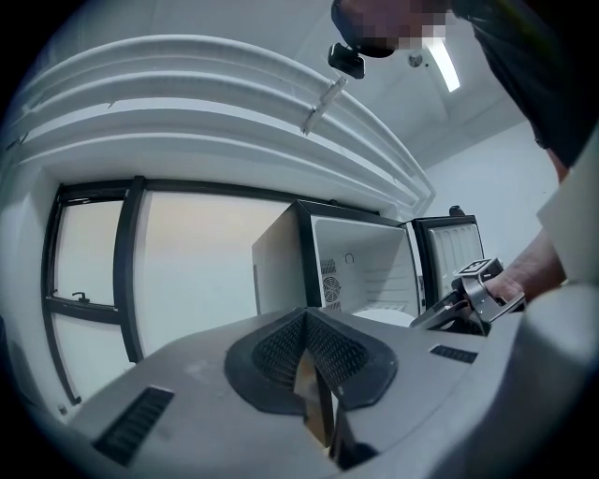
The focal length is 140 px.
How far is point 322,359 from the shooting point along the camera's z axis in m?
0.082

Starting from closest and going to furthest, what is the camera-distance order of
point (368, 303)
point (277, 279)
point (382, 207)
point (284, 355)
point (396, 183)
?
point (284, 355)
point (277, 279)
point (368, 303)
point (396, 183)
point (382, 207)

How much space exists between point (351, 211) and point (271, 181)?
92.2cm

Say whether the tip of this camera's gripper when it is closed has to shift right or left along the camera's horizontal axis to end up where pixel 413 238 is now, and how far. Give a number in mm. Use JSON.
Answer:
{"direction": "right", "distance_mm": 348}

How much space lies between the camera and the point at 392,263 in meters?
0.424

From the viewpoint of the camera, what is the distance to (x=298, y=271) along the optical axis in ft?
0.637

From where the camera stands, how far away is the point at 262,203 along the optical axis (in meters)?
1.091

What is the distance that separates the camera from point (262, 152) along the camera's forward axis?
2.784 feet

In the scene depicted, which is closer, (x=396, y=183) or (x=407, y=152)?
(x=407, y=152)

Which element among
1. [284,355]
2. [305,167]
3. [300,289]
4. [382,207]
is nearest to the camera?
[284,355]

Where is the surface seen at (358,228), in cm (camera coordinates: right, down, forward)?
(12.4, -2.1, 29.4)

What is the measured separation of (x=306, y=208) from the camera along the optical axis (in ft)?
0.677

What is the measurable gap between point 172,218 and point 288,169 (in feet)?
2.849

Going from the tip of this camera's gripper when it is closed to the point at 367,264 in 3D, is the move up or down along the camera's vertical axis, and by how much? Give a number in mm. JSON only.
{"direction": "down", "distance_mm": 46}

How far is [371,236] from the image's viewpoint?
14.73 inches

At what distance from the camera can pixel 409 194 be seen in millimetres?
1757

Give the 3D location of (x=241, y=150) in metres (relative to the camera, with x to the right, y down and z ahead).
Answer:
(-0.385, -0.563, 0.774)

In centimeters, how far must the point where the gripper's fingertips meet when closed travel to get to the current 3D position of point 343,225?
18.4

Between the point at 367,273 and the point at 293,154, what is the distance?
37.72 inches

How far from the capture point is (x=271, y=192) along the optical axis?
1145mm

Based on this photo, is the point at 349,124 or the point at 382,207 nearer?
the point at 349,124

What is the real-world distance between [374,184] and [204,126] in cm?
167.9

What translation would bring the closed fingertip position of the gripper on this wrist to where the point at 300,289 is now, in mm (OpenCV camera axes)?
(-9, 17, 78)

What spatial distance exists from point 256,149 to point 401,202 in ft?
6.957

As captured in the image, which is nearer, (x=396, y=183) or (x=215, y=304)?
(x=215, y=304)

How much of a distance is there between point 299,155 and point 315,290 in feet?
3.565

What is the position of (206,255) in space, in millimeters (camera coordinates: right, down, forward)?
(-610, 112, 804)
